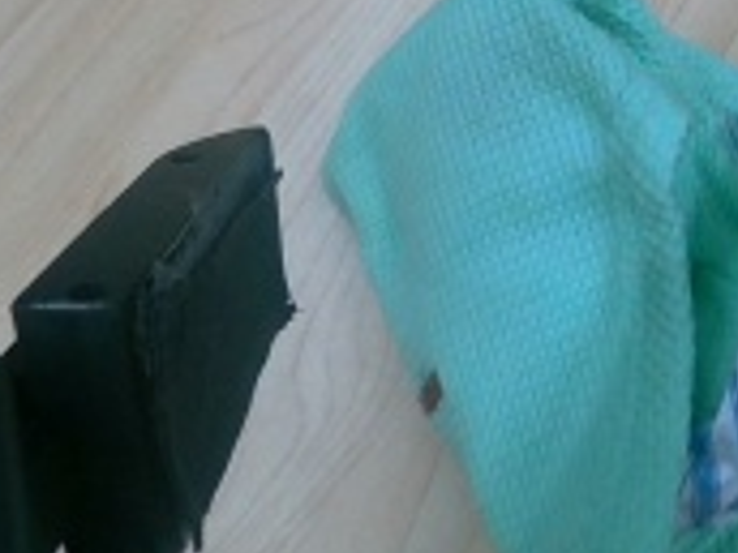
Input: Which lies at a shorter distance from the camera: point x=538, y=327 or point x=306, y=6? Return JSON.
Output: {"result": "point x=538, y=327"}
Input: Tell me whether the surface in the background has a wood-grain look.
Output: Yes, it does.
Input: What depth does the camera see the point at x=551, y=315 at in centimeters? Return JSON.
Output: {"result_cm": 16.6}
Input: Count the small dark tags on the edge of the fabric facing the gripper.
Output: There is one small dark tag.
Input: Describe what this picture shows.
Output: A black gripper finger with a worn, ragged edge is on the left, and a textured turquoise-green fabric item with a small dark tag on its edge lies on a pale wood-grain surface to the right.
